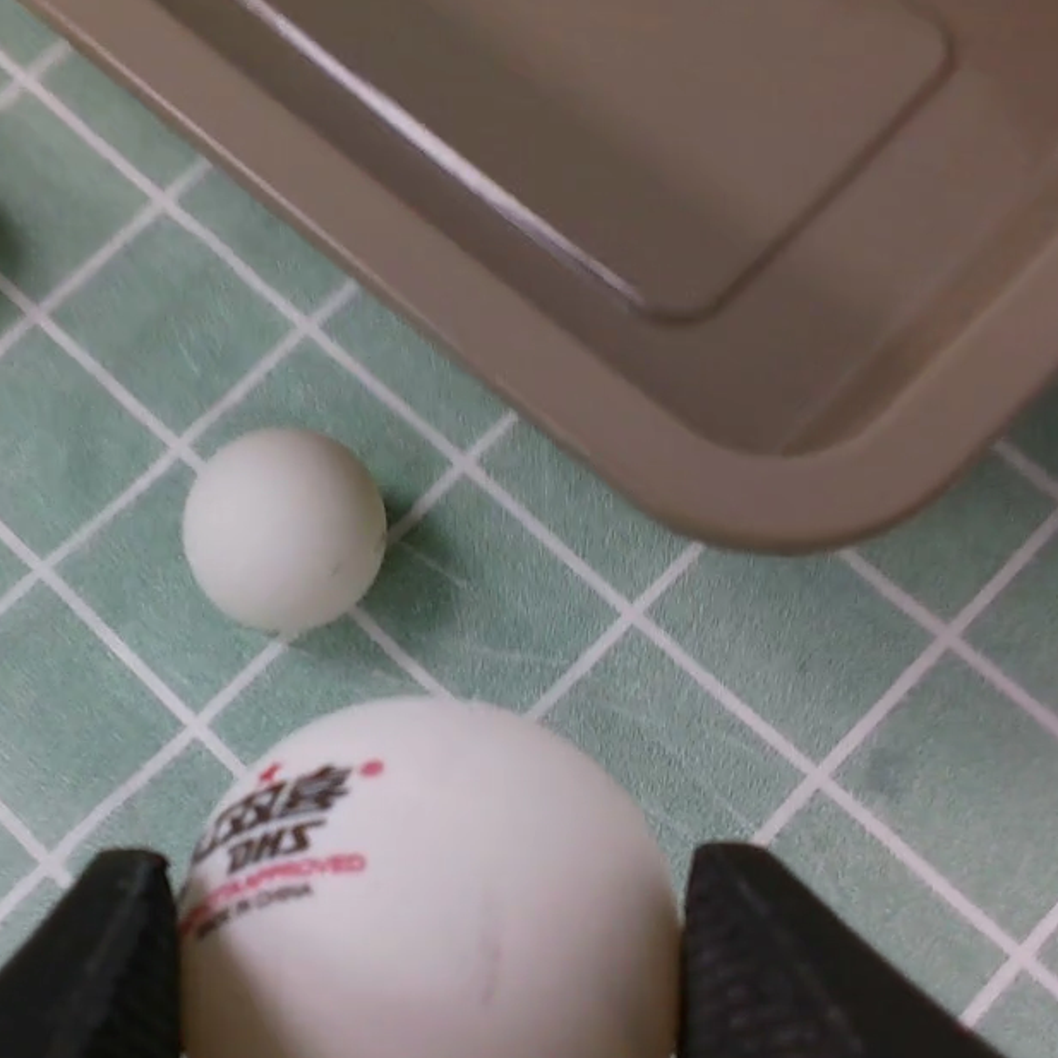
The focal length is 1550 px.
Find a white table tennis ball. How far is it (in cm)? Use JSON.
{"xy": [431, 901], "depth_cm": 10.2}
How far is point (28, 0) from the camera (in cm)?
26.6
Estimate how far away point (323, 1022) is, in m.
0.10
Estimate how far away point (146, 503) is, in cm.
33.0
